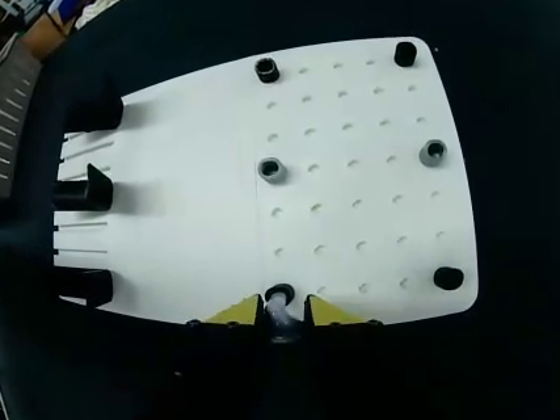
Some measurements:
pixel (x=184, y=116) depth estimate = 16.0 cm
more distant of pixel (x=251, y=202) / pixel (x=64, y=54) = pixel (x=64, y=54)
pixel (x=409, y=200) camera range = 12.3 cm
depth at pixel (x=161, y=164) = 15.9 cm
greater camera distance (pixel (x=144, y=32), pixel (x=383, y=222)) = pixel (x=144, y=32)
